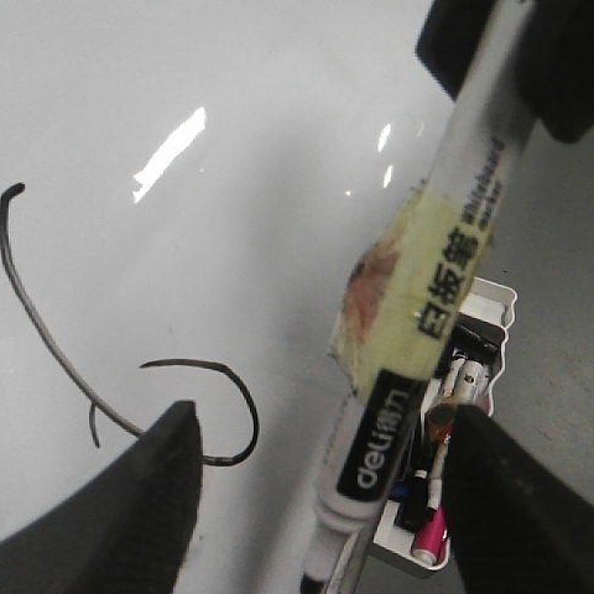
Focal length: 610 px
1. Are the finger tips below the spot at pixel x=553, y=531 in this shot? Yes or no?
no
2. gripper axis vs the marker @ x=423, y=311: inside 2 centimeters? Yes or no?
no
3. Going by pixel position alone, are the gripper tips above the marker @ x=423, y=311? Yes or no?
no
